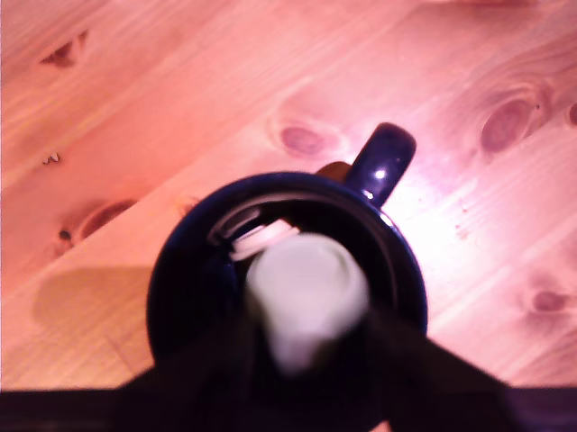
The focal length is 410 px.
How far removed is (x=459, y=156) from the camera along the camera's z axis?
21.4cm

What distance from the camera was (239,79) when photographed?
0.22m

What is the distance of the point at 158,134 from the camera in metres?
0.21

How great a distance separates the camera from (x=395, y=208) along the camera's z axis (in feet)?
0.70

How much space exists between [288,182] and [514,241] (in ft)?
0.47

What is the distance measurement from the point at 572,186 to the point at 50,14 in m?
0.29

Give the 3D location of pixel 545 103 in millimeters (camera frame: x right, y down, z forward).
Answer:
(136, -59, 216)

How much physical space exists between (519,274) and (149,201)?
19.4 centimetres

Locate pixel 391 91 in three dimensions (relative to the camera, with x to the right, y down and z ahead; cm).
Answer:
(5.5, -6.6, 21.6)

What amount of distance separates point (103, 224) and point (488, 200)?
0.20 m

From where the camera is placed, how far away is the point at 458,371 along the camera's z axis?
0.275ft

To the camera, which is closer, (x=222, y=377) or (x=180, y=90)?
(x=222, y=377)

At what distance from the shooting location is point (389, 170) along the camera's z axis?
0.14m

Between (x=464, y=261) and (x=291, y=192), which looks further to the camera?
(x=464, y=261)

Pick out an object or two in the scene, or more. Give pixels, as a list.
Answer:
- capsule (306, 292)

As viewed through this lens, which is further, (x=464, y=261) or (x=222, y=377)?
(x=464, y=261)

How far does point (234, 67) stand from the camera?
0.710 ft

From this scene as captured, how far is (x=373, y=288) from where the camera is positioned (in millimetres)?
139
